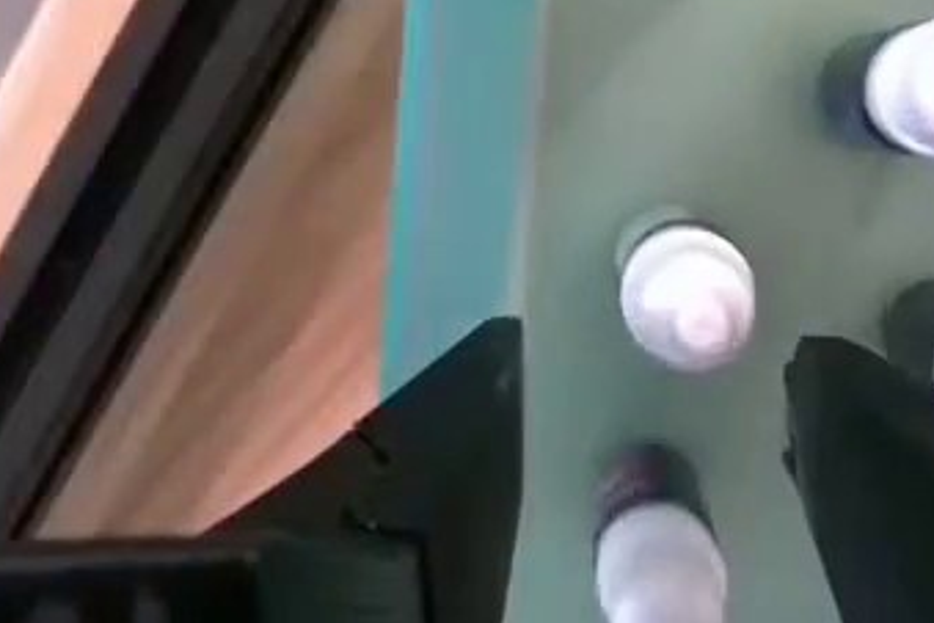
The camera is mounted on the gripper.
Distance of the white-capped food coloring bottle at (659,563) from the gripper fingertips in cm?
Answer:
approximately 2.7 cm
